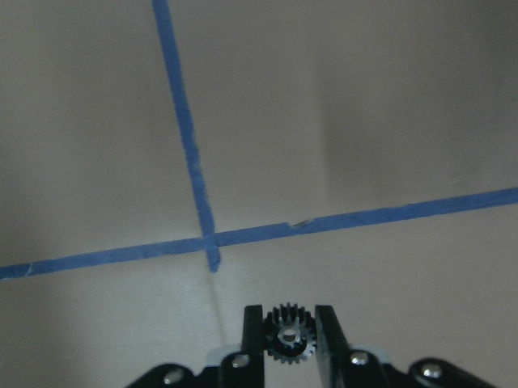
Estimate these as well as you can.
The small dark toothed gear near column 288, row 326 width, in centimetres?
1.9
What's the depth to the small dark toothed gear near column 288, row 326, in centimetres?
14.2
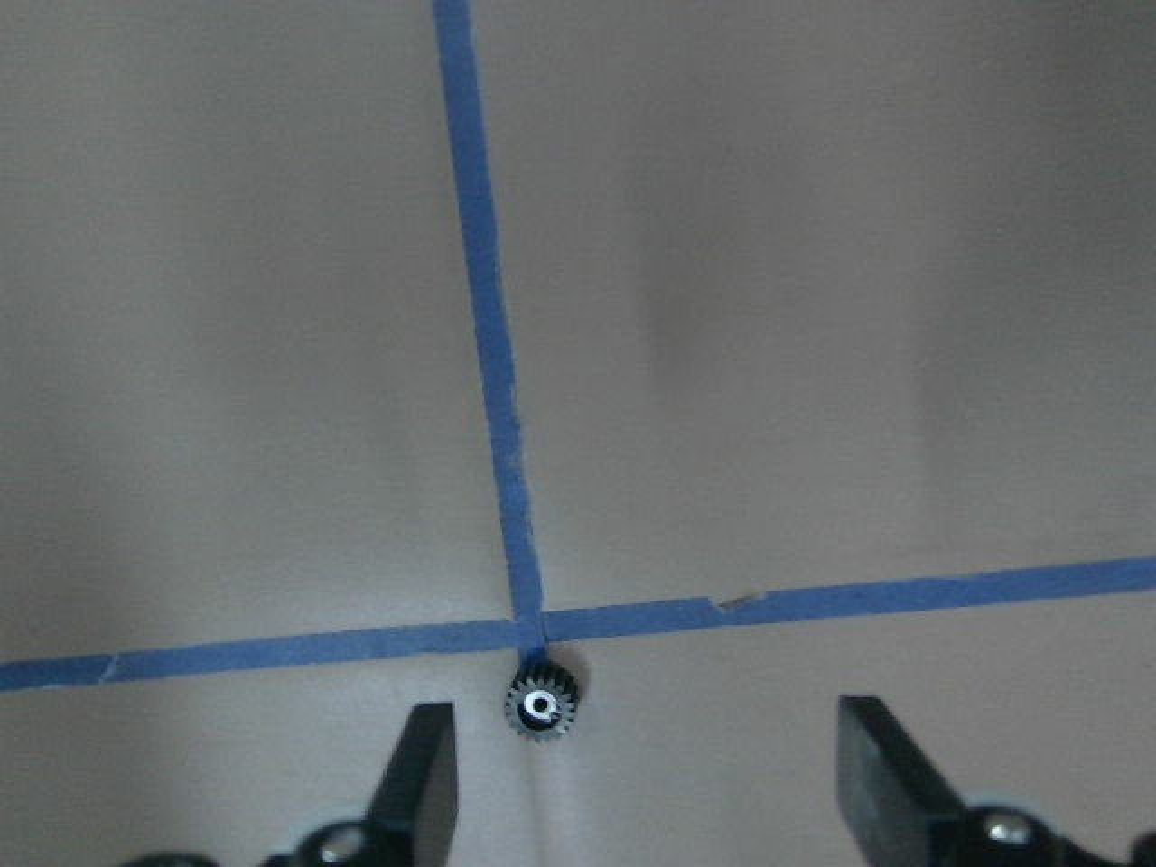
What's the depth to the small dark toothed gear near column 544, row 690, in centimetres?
25.4
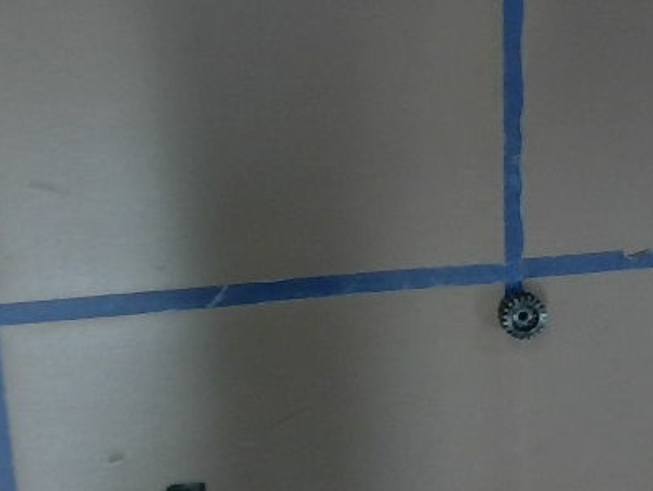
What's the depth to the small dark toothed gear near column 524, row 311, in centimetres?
36.6
